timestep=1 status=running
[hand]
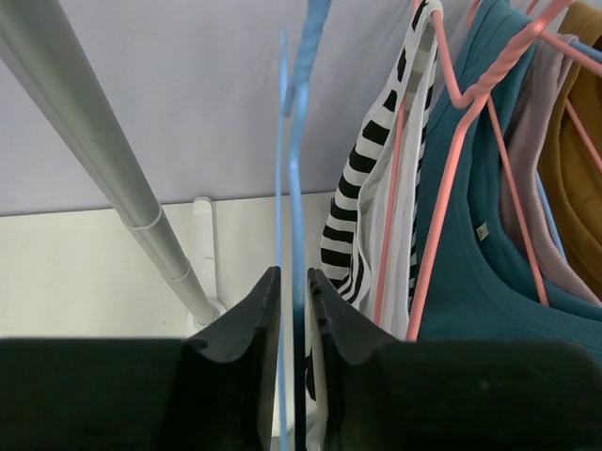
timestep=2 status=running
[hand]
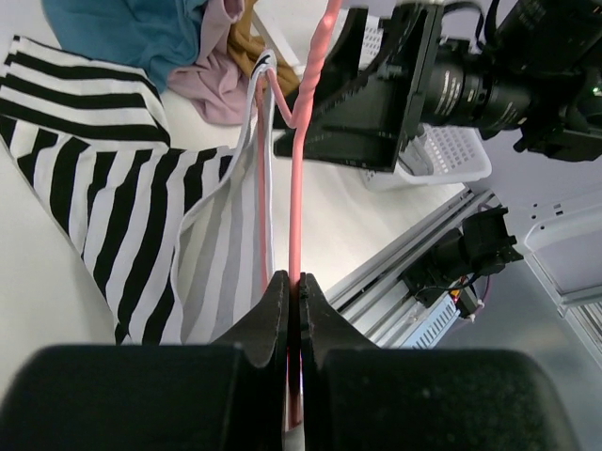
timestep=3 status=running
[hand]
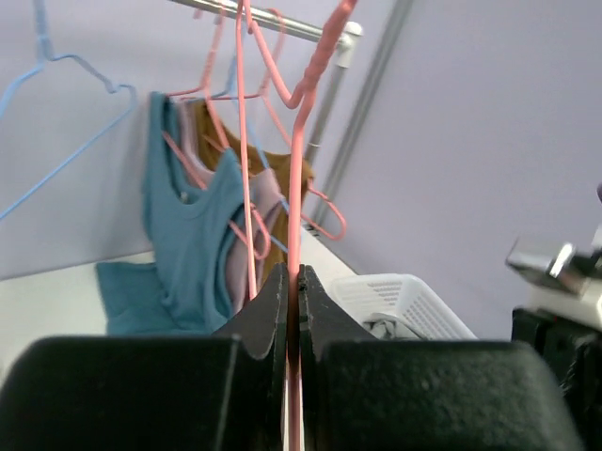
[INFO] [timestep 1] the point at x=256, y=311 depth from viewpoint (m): 0.097
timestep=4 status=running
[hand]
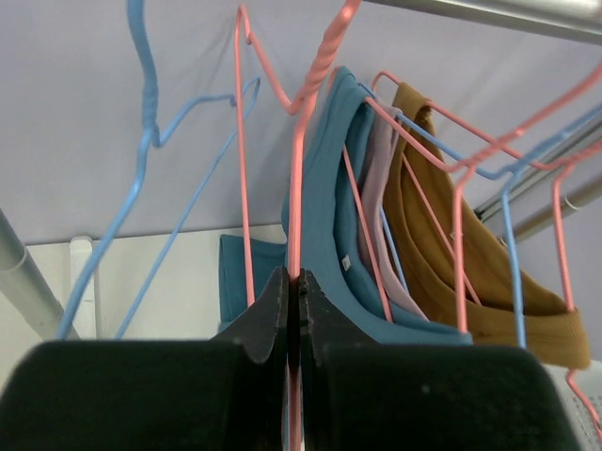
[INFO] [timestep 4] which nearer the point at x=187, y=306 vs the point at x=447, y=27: point at x=447, y=27
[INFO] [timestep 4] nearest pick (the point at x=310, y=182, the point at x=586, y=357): point at x=586, y=357
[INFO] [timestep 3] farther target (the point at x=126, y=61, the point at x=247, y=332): point at x=126, y=61
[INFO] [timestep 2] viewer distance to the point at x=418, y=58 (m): 0.212
